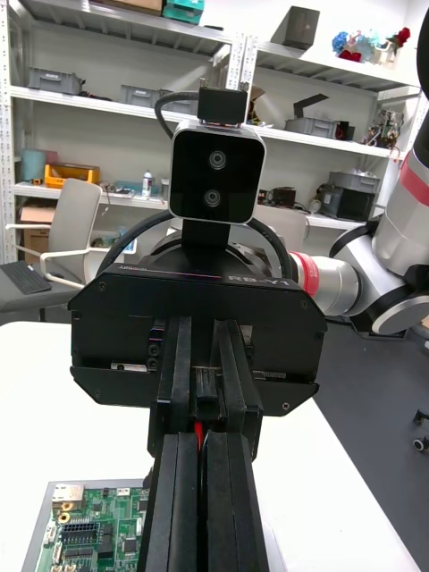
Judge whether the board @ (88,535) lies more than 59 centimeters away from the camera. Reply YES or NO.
NO
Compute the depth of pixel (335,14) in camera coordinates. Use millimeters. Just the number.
2507
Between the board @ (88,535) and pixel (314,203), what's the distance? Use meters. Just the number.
2.996
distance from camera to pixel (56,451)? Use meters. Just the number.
0.543
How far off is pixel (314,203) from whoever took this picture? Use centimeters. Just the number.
297.8
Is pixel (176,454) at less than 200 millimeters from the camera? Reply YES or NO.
YES
